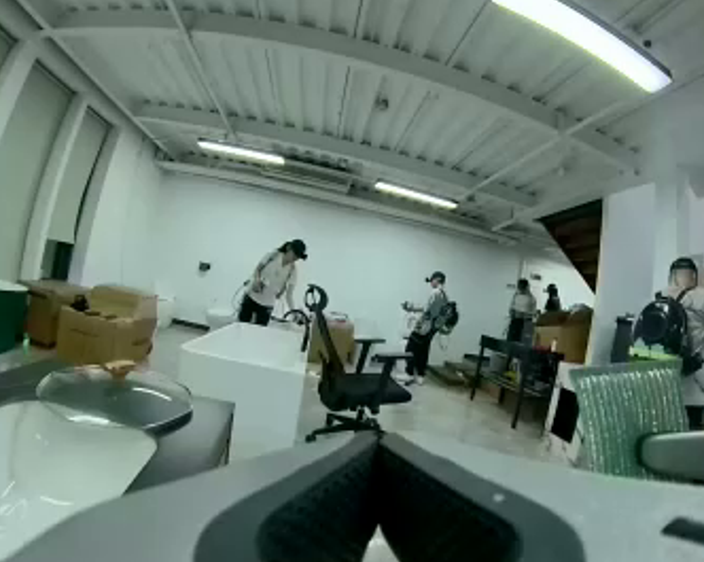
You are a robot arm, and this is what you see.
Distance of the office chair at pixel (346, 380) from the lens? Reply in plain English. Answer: Somewhere near 2.18m.
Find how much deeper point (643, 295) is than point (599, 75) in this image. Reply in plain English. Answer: Just about 1.02m.
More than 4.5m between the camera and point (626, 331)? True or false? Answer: false
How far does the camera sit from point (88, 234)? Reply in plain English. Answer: Estimated at 3.58m.
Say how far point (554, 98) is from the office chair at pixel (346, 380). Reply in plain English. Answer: Looks like 2.87m.
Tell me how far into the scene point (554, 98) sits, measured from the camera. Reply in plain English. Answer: I'd estimate 2.20m.
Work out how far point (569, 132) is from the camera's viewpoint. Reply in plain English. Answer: Around 2.28m.
